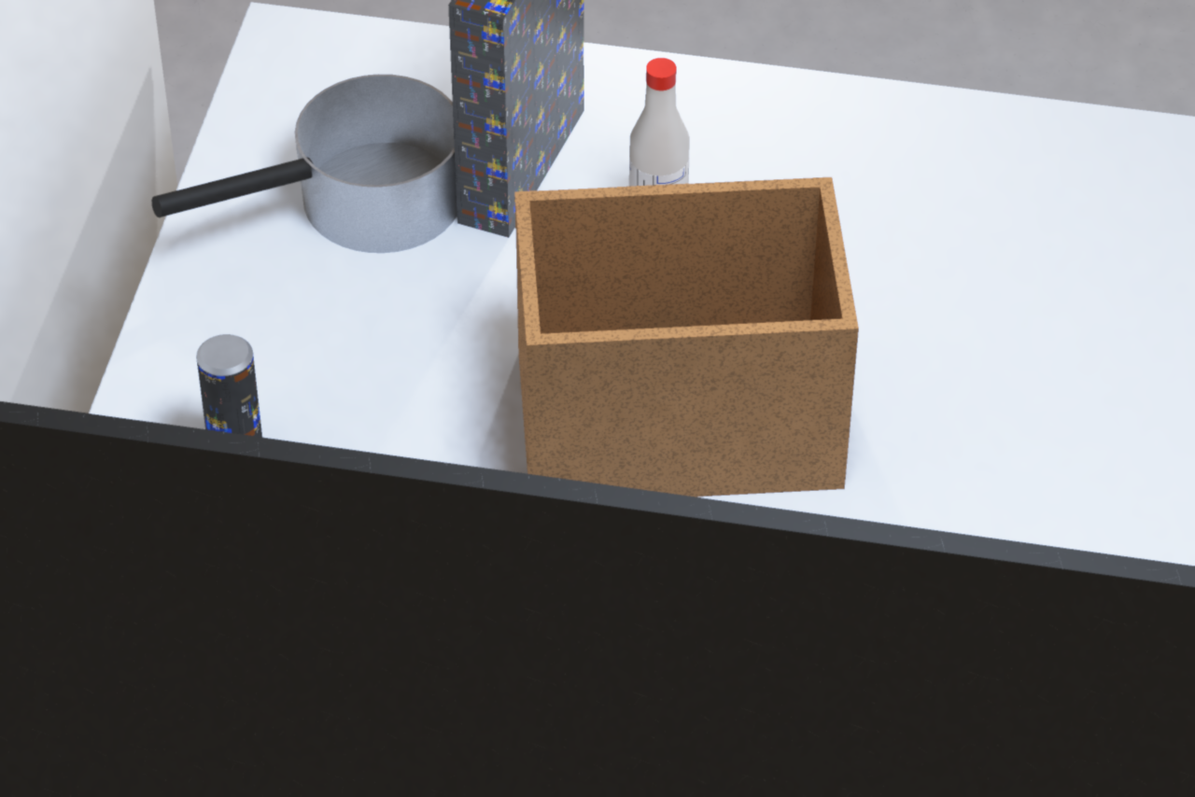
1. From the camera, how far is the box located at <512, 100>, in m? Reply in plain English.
Looking through the camera, the box located at <512, 100> is about 3.17 m away.
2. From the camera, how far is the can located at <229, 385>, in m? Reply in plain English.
Looking through the camera, the can located at <229, 385> is about 2.99 m away.
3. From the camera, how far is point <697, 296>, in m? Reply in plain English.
Looking through the camera, point <697, 296> is about 3.12 m away.
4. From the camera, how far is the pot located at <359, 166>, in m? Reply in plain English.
Looking through the camera, the pot located at <359, 166> is about 3.35 m away.
